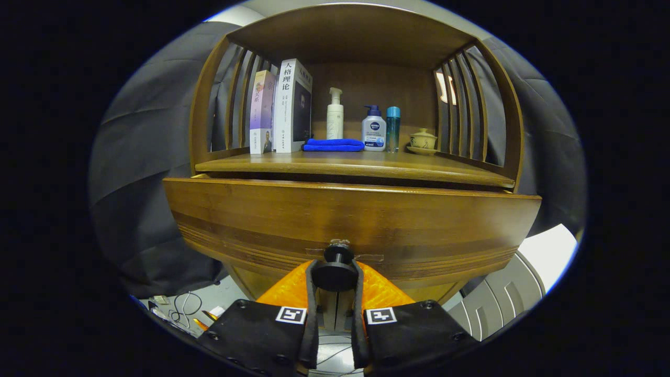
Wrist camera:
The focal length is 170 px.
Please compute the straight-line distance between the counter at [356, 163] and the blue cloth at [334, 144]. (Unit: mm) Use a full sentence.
From the counter at [356, 163] to the blue cloth at [334, 144] it is 178 millimeters.
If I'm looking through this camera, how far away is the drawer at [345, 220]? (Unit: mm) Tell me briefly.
The drawer at [345, 220] sits 150 millimeters from the camera.
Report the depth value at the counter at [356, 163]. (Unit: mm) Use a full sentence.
The counter at [356, 163] appears at a camera distance of 208 millimeters.
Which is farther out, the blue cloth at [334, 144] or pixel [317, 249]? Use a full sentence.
Between pixel [317, 249] and the blue cloth at [334, 144], the one that lies farther from the camera is the blue cloth at [334, 144].
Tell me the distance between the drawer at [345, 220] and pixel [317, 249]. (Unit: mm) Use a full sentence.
Measured in 3D, the distance from the drawer at [345, 220] to pixel [317, 249] is 48 millimeters.
